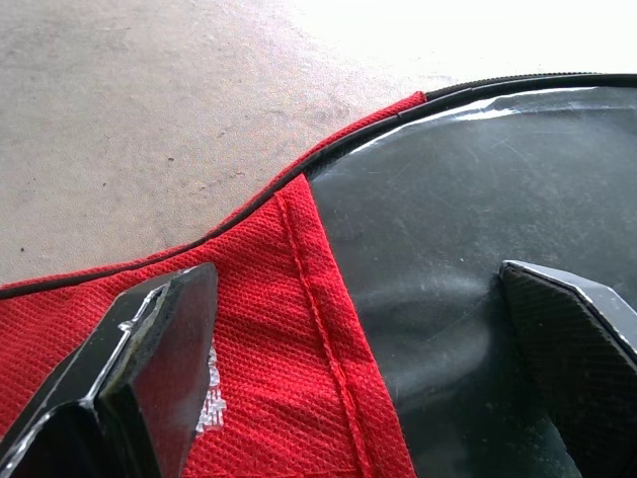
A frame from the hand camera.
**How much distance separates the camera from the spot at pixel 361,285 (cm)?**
10.1 cm

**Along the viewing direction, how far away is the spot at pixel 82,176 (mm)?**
129 mm

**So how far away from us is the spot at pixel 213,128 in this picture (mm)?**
141 mm

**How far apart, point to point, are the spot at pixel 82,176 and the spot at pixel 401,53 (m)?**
0.128 m

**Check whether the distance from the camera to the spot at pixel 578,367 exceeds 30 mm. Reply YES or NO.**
YES

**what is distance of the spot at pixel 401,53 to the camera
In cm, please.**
16.1 cm

